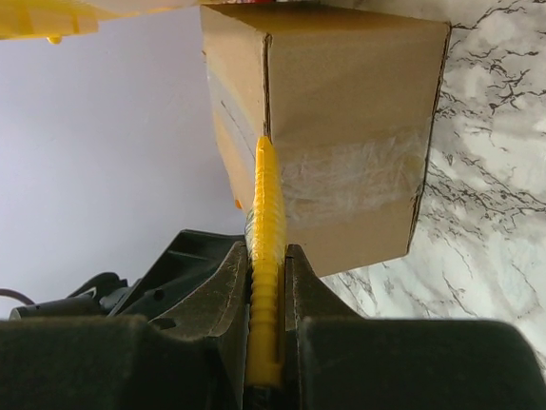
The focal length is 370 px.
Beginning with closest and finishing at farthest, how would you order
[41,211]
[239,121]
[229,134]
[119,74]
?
[239,121], [229,134], [119,74], [41,211]

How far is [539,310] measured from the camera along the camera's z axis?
6.75 inches

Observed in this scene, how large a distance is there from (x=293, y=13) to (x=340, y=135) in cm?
11.1

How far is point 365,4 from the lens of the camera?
27.2 cm

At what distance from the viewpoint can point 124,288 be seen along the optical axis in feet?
1.305

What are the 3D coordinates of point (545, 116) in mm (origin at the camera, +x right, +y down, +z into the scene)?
(115, -37, 152)

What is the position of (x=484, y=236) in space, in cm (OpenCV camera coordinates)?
(11.5, 1.7, 19.8)

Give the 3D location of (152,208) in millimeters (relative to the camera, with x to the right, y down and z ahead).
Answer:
(-274, 9, 862)

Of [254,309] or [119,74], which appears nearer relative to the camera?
[254,309]

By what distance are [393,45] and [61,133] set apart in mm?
730

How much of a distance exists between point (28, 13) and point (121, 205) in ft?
2.192

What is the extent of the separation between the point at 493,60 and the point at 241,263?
0.507 feet

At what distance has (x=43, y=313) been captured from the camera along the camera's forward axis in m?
0.321

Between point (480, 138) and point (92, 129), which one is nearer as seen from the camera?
point (480, 138)

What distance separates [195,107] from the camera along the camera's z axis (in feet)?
2.581

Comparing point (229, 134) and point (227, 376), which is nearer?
point (227, 376)

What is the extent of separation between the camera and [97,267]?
88.6 cm

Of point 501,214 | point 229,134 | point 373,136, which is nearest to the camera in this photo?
point 501,214

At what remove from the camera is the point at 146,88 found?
74.6cm

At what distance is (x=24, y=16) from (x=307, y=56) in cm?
15.6

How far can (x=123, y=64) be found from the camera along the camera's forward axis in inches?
28.20

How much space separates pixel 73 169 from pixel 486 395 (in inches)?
33.97

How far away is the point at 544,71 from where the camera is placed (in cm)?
14.8
